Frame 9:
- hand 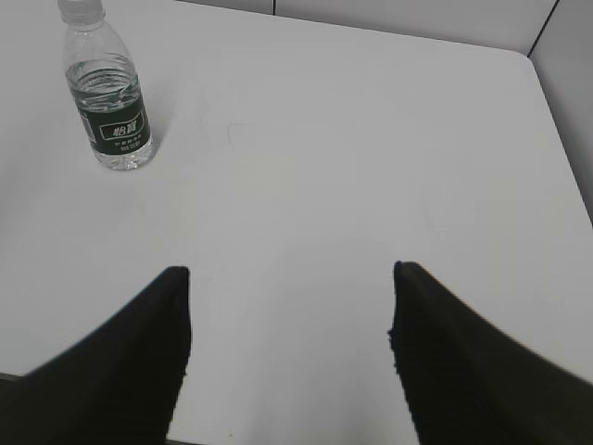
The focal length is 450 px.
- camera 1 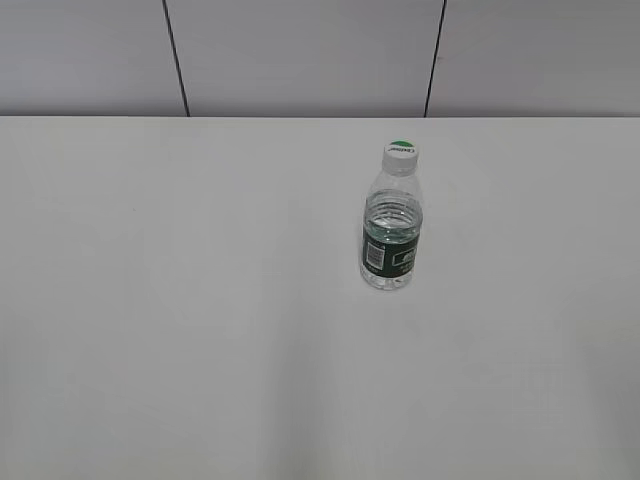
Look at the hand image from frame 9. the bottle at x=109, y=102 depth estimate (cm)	39
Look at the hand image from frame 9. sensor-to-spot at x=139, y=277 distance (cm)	39
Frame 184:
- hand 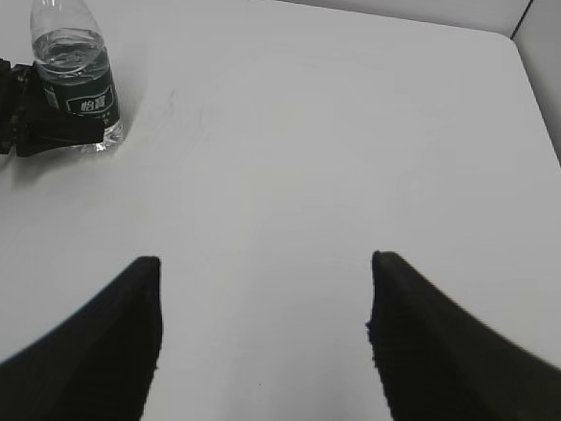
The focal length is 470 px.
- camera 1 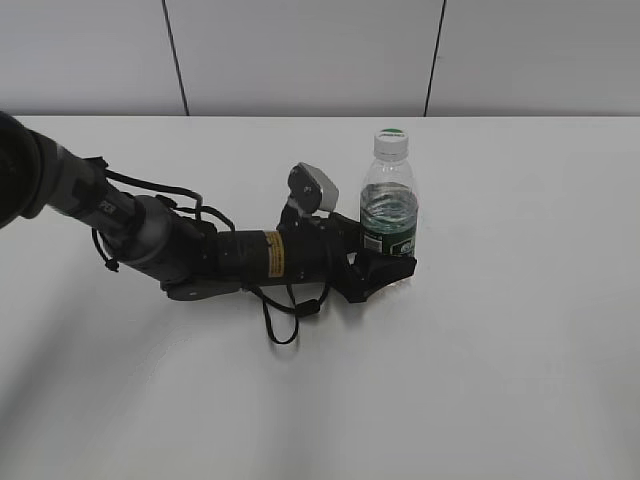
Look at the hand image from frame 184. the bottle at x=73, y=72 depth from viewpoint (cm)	38
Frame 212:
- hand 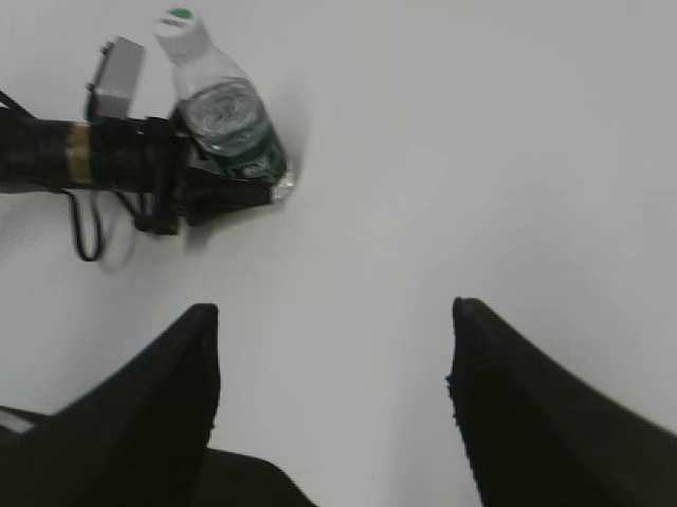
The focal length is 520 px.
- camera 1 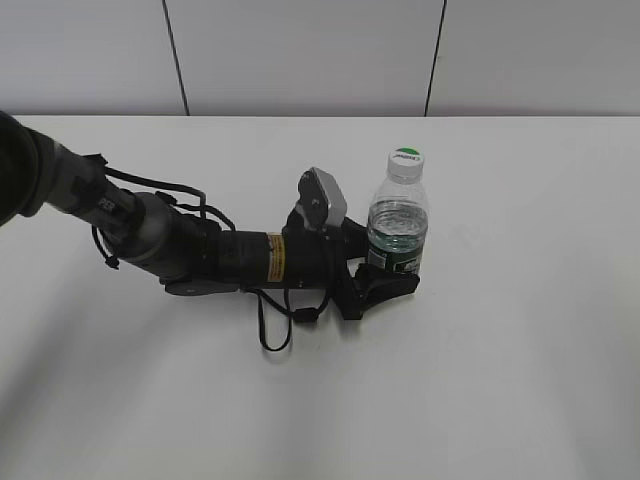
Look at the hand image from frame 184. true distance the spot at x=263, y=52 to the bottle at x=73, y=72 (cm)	27
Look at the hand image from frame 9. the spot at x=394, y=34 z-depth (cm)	69
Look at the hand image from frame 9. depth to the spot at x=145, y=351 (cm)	9
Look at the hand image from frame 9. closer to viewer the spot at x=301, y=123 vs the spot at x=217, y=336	spot at x=217, y=336
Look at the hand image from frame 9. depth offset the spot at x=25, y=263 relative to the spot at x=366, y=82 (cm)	-22
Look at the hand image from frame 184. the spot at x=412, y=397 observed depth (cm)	10
